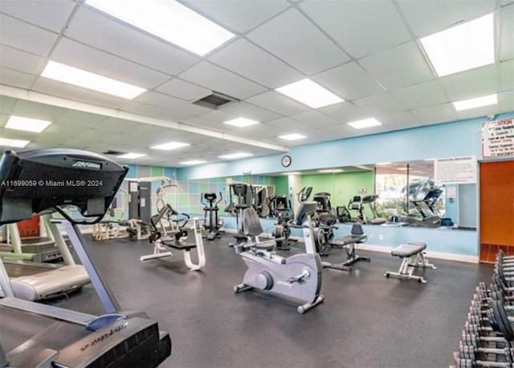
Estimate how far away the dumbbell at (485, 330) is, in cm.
193.1
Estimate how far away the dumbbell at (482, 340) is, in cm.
176.6
